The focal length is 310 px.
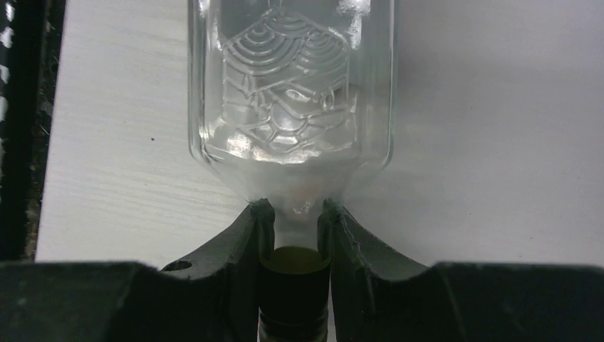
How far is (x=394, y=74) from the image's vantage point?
157 mm

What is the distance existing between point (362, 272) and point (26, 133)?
0.178m

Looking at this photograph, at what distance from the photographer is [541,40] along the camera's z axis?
16.0 centimetres

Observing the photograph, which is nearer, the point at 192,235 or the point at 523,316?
the point at 523,316

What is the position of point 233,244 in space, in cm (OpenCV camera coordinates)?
(-2.0, 2.1, 9.1)

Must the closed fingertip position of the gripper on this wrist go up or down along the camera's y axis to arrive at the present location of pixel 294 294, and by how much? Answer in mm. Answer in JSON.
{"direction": "down", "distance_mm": 23}

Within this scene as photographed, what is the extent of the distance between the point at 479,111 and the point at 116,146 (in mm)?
187

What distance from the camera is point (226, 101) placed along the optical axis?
150 millimetres

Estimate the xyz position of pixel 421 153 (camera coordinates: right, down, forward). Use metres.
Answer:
(0.063, -0.010, 0.160)

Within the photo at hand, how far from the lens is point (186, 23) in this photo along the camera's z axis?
15.1 centimetres

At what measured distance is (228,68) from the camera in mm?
149

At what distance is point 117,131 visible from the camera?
15.2 cm

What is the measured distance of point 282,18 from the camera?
14.7 cm

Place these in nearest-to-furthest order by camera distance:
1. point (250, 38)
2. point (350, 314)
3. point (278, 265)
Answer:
point (350, 314)
point (278, 265)
point (250, 38)

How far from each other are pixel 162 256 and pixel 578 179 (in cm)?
22.4

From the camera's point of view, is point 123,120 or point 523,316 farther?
point 123,120

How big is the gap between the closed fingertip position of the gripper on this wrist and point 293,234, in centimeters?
1.5

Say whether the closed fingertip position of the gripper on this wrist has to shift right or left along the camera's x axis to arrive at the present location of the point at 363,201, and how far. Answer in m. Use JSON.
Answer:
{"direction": "right", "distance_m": 0.034}

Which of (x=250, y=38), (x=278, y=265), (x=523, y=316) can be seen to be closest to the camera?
(x=523, y=316)

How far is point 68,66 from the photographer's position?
0.150m

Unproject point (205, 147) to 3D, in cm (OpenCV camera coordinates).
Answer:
(-4.7, -1.2, 15.3)

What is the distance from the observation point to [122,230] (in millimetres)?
155

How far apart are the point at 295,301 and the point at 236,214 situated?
6.8 centimetres

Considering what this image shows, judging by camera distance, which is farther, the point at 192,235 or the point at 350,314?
the point at 192,235

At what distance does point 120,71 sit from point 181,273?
0.130 meters

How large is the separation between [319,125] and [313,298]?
0.267 feet

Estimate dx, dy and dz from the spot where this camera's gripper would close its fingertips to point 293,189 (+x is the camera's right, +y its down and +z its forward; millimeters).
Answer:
(-2, -8, 3)
